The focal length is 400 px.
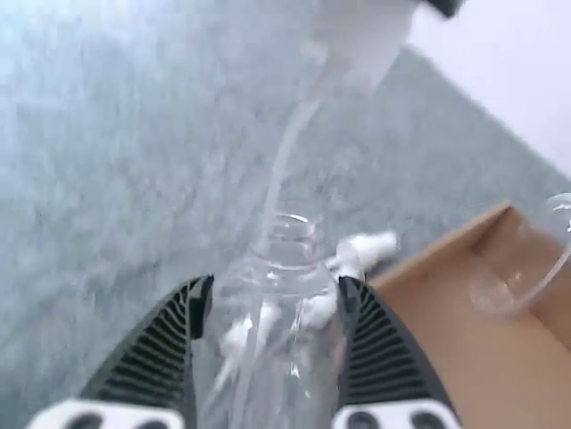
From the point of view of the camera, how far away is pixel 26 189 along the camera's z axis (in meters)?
0.259

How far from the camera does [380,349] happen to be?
96 millimetres

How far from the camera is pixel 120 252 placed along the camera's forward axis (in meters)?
0.250

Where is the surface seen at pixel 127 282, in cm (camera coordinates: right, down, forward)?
(-9.9, 4.0, 24.0)

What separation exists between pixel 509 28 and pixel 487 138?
11.6 centimetres

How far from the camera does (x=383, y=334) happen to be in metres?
0.101

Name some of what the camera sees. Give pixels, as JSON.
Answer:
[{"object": "clear bottle", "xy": [284, 269]}]

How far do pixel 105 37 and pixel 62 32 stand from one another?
1.47 inches

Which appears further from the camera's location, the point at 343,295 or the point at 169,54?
the point at 169,54

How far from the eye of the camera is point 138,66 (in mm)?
351

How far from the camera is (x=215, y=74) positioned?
37.2cm

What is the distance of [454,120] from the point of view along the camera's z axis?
1.371 ft

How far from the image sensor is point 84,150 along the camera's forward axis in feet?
0.939

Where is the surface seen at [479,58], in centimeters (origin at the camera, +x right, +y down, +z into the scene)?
(20.7, -17.5, 45.1)

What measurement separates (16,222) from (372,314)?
9.22 inches

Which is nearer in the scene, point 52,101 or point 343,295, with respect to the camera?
point 343,295

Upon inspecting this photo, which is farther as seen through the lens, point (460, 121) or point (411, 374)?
point (460, 121)

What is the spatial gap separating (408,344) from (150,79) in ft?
1.065
